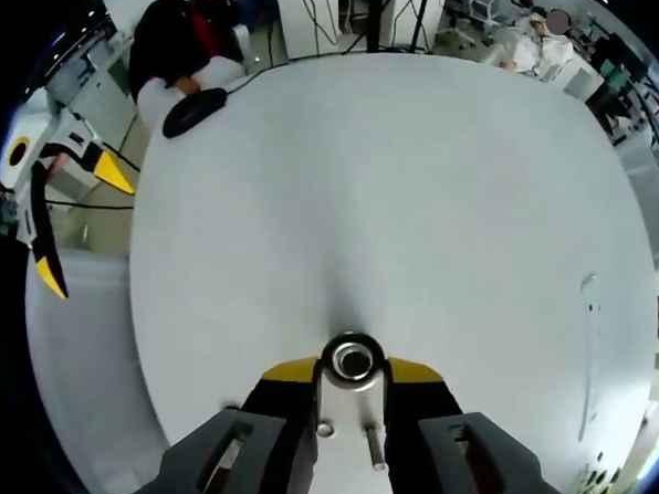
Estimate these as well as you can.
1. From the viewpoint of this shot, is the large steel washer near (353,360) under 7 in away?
Yep
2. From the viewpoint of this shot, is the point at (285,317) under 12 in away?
Yep
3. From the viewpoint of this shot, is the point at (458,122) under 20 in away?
Yep
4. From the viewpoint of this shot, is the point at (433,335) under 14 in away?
Yep
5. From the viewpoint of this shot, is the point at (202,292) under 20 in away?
Yep
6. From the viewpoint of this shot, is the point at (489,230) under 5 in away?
Nope
